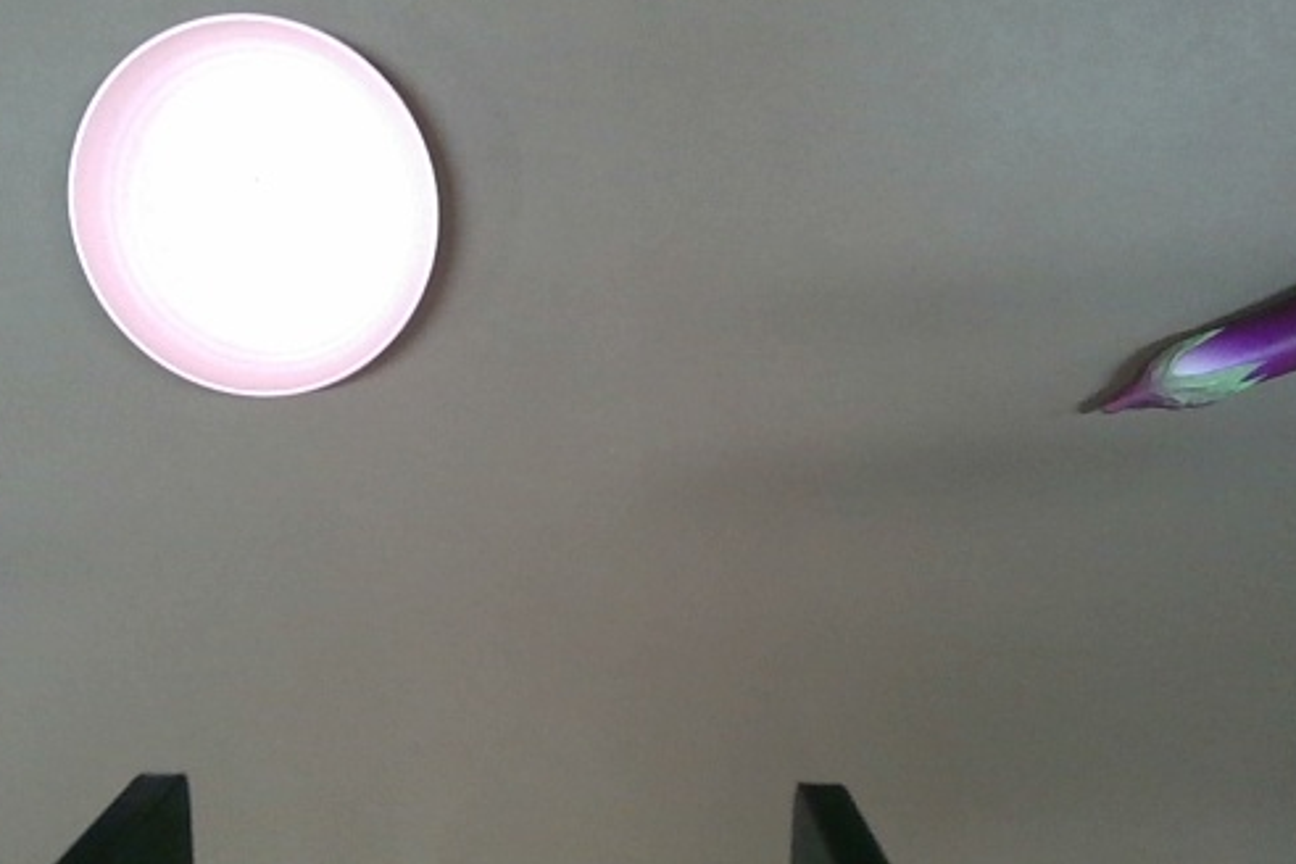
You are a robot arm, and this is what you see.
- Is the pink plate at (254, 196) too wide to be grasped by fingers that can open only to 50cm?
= no
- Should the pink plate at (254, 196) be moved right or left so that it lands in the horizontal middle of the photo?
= right
